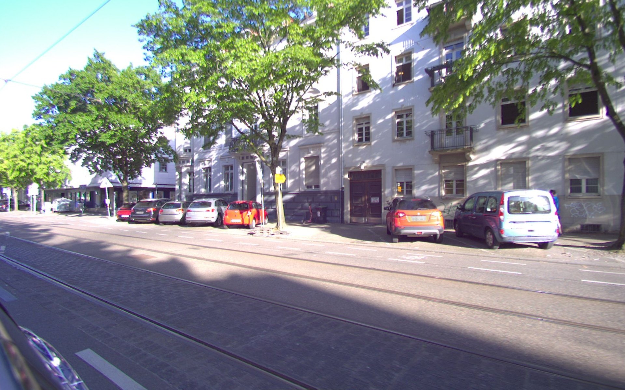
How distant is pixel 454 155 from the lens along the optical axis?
1595 centimetres

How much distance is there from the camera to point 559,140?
13.5m

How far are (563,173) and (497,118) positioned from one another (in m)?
3.47

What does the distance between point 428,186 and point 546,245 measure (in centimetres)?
741

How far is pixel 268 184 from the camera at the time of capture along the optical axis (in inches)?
930

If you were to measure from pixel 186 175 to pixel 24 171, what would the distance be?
22016 mm

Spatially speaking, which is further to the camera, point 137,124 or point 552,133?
point 137,124

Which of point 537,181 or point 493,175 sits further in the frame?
point 493,175

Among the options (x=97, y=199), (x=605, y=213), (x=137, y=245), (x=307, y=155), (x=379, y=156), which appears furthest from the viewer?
(x=97, y=199)

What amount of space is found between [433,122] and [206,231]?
43.8 feet

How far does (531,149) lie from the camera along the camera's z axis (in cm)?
1405

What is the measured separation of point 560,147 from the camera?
13.5 meters

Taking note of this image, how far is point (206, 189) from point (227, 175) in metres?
3.21

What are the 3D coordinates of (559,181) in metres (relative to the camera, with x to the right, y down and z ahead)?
(10.47, -0.52, 13.48)

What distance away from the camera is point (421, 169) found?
1692cm

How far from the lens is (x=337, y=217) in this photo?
19.9 meters

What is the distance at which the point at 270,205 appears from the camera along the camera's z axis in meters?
23.4

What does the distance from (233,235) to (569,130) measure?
1525 cm

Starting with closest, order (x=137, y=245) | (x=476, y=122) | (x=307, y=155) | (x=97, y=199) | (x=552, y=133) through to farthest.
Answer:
(x=137, y=245), (x=552, y=133), (x=476, y=122), (x=307, y=155), (x=97, y=199)

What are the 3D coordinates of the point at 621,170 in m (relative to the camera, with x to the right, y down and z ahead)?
(11.93, -0.85, 12.35)

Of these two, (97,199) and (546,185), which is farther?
(97,199)

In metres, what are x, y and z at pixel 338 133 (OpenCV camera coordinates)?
(1.92, -3.64, 20.05)

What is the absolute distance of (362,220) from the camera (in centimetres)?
1929
